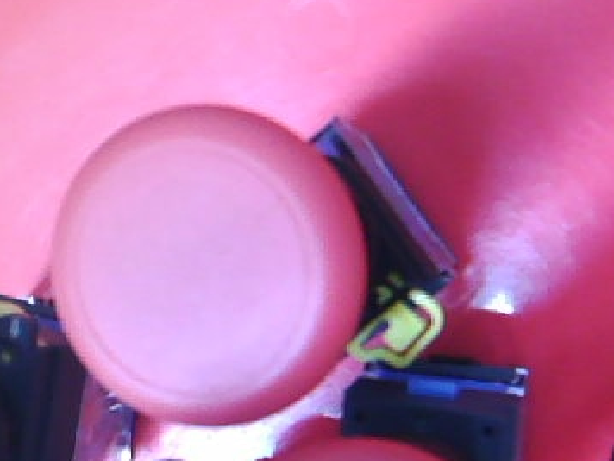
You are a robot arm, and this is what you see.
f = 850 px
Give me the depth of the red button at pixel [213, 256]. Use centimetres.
9.8cm.
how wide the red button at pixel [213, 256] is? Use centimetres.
3.7cm.
